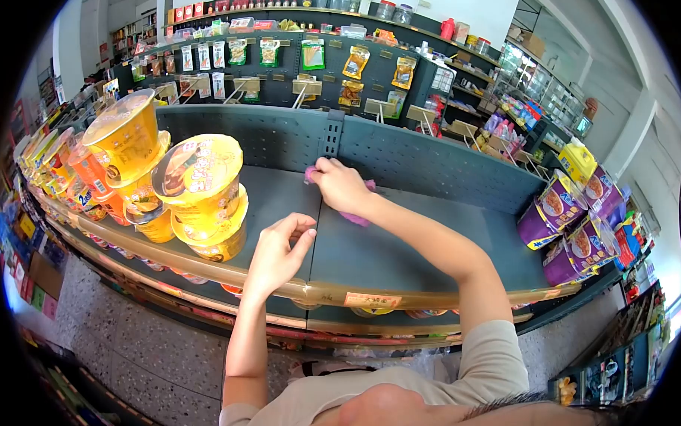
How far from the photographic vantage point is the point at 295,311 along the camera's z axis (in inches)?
22.87

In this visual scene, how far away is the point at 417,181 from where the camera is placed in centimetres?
51.7

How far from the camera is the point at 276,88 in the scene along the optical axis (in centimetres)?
161.9

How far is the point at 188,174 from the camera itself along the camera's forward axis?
0.800 ft

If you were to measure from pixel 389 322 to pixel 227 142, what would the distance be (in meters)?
0.63

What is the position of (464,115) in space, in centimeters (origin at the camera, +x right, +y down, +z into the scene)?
(203.6, -162.1, 314.9)

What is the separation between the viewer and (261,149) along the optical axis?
489 mm

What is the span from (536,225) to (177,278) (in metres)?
1.06

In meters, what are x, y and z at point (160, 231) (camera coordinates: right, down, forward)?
(-0.324, 0.033, 0.318)

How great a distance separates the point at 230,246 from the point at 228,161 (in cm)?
13.8

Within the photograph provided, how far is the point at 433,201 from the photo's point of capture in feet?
1.78

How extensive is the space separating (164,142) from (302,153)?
0.958 ft

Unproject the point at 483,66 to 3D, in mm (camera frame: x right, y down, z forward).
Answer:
(2352, -2437, 2669)

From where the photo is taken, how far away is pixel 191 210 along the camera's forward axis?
9.59 inches

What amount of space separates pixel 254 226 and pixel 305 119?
0.23 meters

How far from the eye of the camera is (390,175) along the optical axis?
50.9cm

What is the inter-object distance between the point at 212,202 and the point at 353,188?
0.23 m

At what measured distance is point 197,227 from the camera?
283 millimetres
